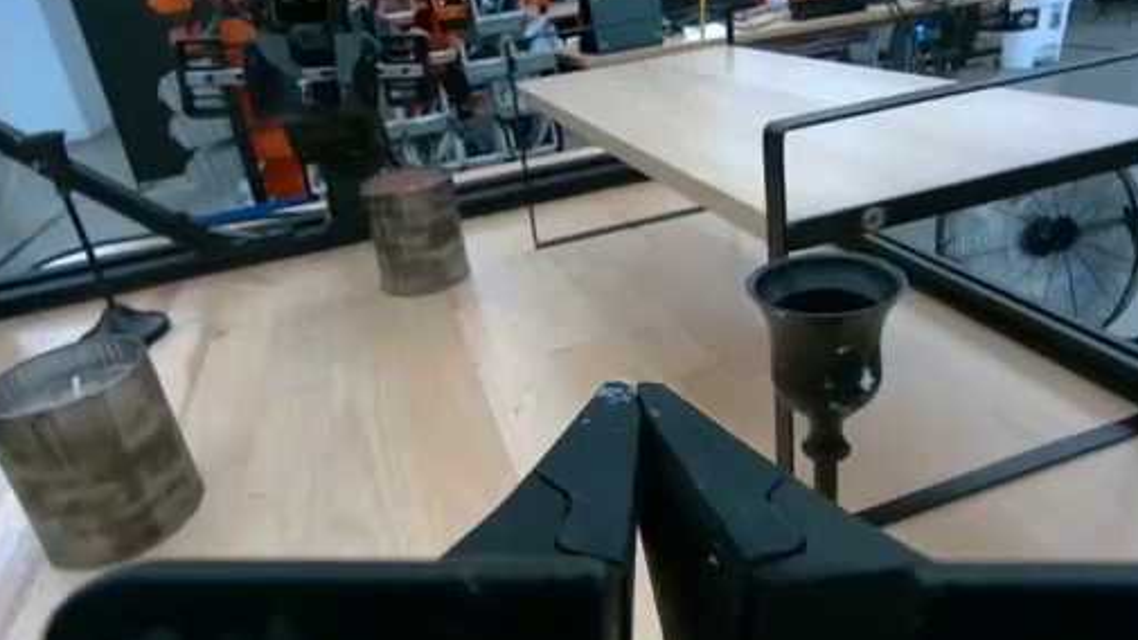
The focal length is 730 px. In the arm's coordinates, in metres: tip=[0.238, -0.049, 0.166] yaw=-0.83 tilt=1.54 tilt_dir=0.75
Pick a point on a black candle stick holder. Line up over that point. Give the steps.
Black candle stick holder: pixel (828, 294)
Going straight down, the gripper lands: below the picture
Offset right in the picture ≈ 0.047 m
Offset up in the picture ≈ 0.053 m
Picture right, in the arm's axes = (cos(yaw), sin(yaw)) = (cos(-0.83), sin(-0.83)) = (0.675, -0.738)
Picture up, in the arm's axes = (-sin(yaw), cos(yaw)) = (0.738, 0.675)
Move = offset right × picture right + offset up × picture up = 0.047 × (0.675, -0.738) + 0.053 × (0.738, 0.675) = (0.071, 0.001) m
Target = tip + move = (0.238, -0.049) + (0.071, 0.001) = (0.309, -0.048) m
Distance to move = √(0.071² + 0.001²) = 0.071 m
Already lined up (within 0.02 m)? 0.071 ≥ 0.02, so no
